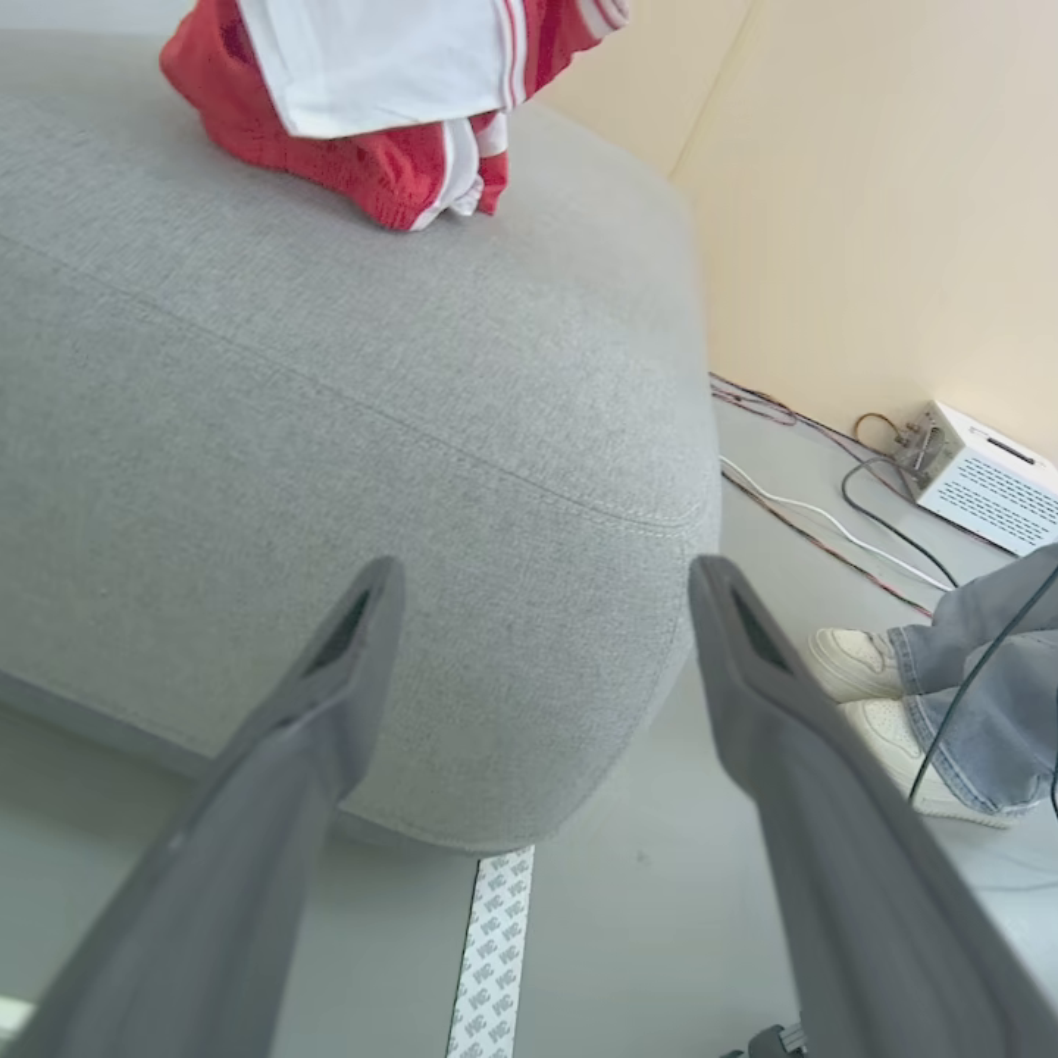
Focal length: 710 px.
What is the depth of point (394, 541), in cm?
32.8
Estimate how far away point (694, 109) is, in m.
1.290
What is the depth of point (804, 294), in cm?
147.1
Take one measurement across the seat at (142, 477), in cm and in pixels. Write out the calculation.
Actual size ≈ 34.4 cm
Edges: (92, 737), (207, 142)
Size in the image = sqrt((207 - 92)^2 + (737 - 142)^2) = 606 px
